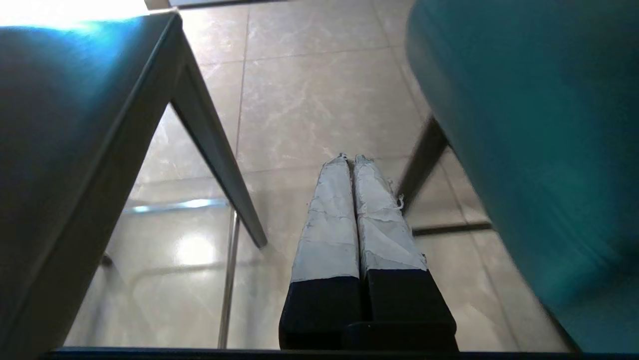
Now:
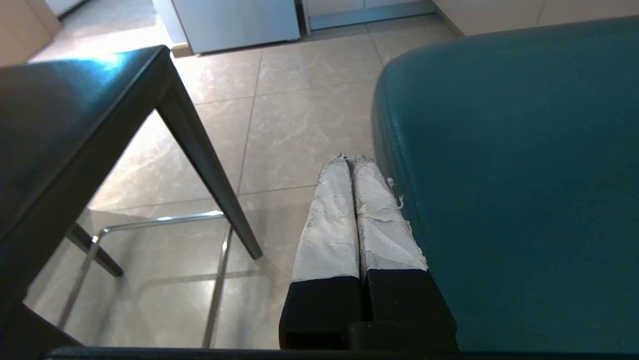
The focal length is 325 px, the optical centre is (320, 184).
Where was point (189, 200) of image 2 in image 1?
[181, 180]
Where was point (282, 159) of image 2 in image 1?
[281, 135]
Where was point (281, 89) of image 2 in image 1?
[274, 54]
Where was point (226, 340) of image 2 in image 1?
[235, 336]
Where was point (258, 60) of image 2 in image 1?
[246, 19]
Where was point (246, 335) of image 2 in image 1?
[256, 330]
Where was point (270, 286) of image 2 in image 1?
[278, 277]
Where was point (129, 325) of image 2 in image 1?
[125, 321]
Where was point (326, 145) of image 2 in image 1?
[328, 121]
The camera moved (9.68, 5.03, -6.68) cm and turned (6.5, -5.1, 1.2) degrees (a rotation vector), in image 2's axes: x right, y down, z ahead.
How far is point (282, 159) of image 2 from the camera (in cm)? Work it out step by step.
In image 1: (281, 135)
Lens distortion: small
With the camera's turn undone = (281, 135) rotated by (-6.5, 5.1, -1.2) degrees = (310, 173)
Disparity in x = 310 − 282 = 28 px
Pixels from centre = 310 − 320 = -10 px
Depth = (focal length × move right − pixels from centre × move ahead) ÷ disparity = (325 × 9.68 − (-10) × (-6.68)) ÷ 28 = (3146 − 66.8) ÷ 28 = 3079.2 ÷ 28 = 110.0 cm
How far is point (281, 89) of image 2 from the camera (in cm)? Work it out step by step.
In image 1: (274, 54)
Lens distortion: small
With the camera's turn undone = (274, 54) rotated by (-6.5, 5.1, -1.2) degrees = (302, 97)
Disparity in x = 302 − 281 = 21 px
Pixels from centre = 302 − 320 = -18 px
Depth = (focal length × move right − pixels from centre × move ahead) ÷ disparity = (325 × 9.68 − (-18) × (-6.68)) ÷ 21 = (3146 − 120.24) ÷ 21 = 3025.76 ÷ 21 = 144.1 cm
